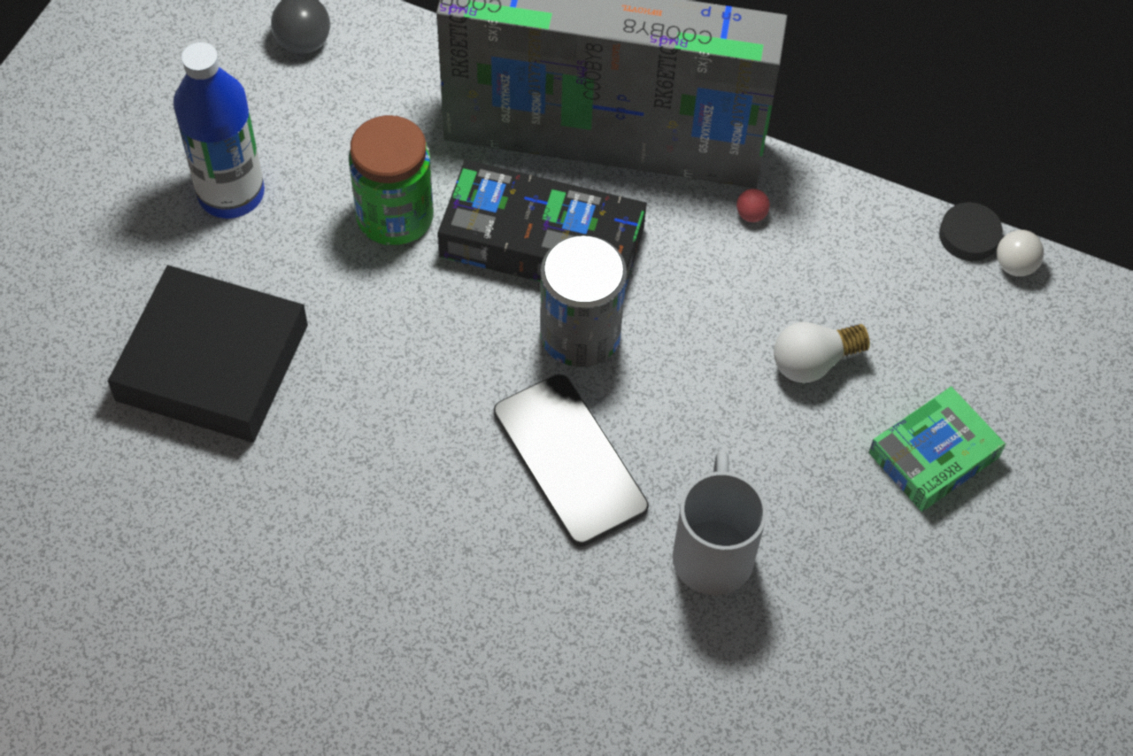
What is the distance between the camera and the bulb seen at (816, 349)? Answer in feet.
About 5.4 ft

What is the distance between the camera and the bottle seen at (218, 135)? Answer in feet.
About 5.4 ft

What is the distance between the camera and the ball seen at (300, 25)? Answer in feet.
About 5.9 ft

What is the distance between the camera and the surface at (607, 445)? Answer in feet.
About 5.3 ft

